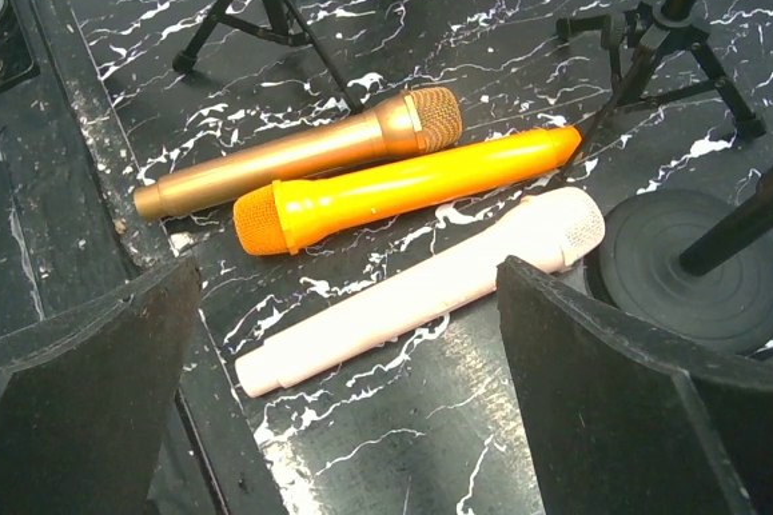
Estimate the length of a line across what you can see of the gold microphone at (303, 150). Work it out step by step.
True size ≈ 23.3 cm
Edge pixels: (134, 193), (460, 111)
Size in the image = √((460 - 134)² + (193 - 111)²) = 336 px
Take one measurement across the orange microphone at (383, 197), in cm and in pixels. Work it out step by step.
True size ≈ 22.0 cm
Edge pixels: (235, 228), (564, 161)
Size in the image = √((564 - 235)² + (228 - 161)²) = 336 px
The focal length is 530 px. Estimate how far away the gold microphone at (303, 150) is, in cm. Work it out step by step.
Distance from the camera = focal length × true size / size in the image = 530 × 23.3 / 336 = 36.8 cm
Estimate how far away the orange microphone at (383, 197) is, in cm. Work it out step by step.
Distance from the camera = focal length × true size / size in the image = 530 × 22.0 / 336 = 34.7 cm
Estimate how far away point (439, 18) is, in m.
0.441
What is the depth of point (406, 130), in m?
0.349
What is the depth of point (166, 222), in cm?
38.5
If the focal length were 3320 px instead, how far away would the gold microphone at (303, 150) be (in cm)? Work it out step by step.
Distance from the camera = focal length × true size / size in the image = 3320 × 23.3 / 336 = 230.2 cm
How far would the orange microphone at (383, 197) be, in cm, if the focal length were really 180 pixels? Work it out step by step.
Distance from the camera = focal length × true size / size in the image = 180 × 22.0 / 336 = 11.8 cm
